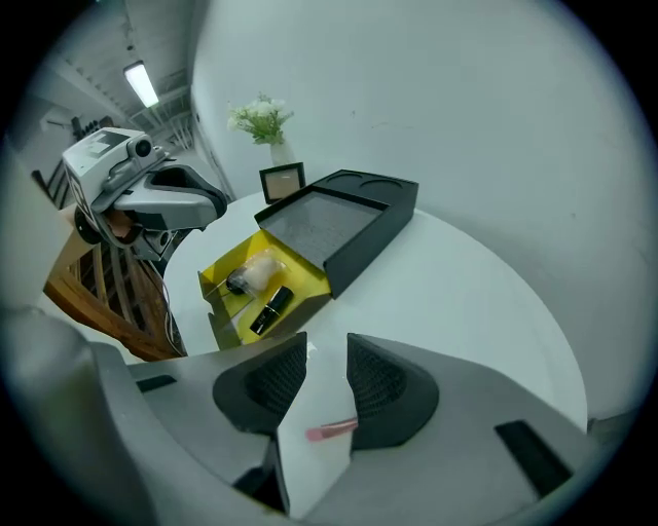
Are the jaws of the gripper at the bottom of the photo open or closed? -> The gripper is open, with a clear gap between its jaws.
I want to know how far the yellow box near (297, 268) is from the camera. -> 10.4 inches
Say the depth of the white table near (463, 308). -> 6.6 inches
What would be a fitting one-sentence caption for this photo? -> A gripper reaches over a white table with an open box, a small frame and a vase of white flowers.
Can you tell if the black tube near (268, 308) is more than 3.3 inches away from the camera? -> yep
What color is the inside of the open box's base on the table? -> Yellow
